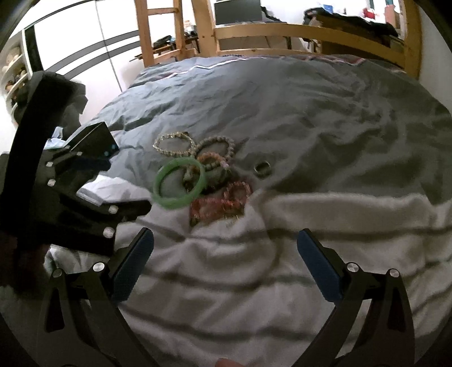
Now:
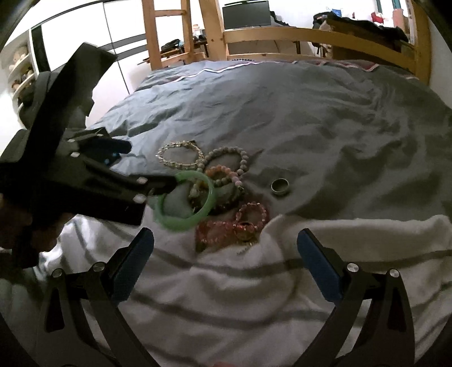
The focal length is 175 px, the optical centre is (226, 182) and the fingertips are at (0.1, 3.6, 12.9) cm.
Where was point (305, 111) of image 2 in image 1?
[288, 103]
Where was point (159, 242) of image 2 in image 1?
[157, 219]
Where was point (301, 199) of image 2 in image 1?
[279, 178]
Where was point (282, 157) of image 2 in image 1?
[265, 143]
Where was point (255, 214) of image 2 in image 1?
[240, 192]
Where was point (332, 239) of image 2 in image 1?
[306, 211]
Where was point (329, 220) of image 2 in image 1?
[304, 194]
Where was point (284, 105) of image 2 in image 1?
[269, 98]
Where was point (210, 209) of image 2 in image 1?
[201, 190]
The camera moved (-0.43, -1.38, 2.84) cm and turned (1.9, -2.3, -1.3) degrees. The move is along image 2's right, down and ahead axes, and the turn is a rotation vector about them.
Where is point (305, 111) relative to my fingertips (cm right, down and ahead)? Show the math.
Same point in image 1: (288, 103)
Lens distortion: too large to triangulate
Depth: about 26.2 cm
Right of the camera: about 13.8 cm
Down from the camera: about -12.3 cm
Offset = (right, down, depth) - fingertips = (13.8, -12.3, 26.2) - (0.1, 3.6, 12.9) = (13.7, -15.9, 13.3) cm
Between the fingers? no
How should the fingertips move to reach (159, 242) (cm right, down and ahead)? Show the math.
Same point in image 1: (157, 219)
Lens distortion: too large to triangulate
Depth: about 16.1 cm
Right of the camera: about -6.7 cm
Down from the camera: about 6.0 cm
Offset = (right, down, depth) - fingertips = (-6.7, 6.0, 16.1) - (0.1, 3.6, 12.9) = (-6.8, 2.4, 3.2) cm
Between the fingers? no
